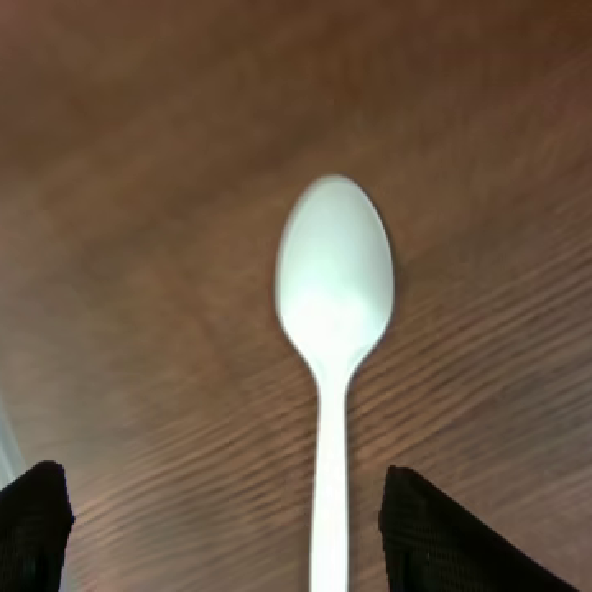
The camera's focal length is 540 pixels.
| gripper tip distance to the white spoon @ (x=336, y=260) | 9 cm |
